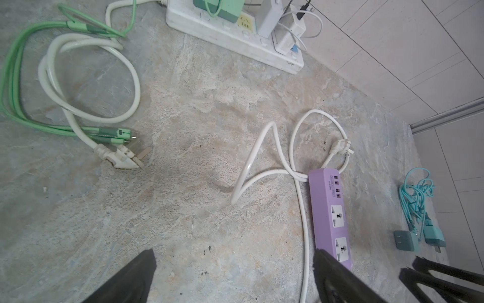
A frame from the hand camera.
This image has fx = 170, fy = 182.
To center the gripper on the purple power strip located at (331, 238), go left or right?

Right

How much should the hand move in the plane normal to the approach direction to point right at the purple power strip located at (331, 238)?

0.163 m to the right, 0.141 m down

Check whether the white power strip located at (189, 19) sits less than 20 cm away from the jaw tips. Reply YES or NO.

NO

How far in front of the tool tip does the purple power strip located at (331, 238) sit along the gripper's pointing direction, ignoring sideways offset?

Roughly 0.131 m

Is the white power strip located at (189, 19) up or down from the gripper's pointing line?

Up

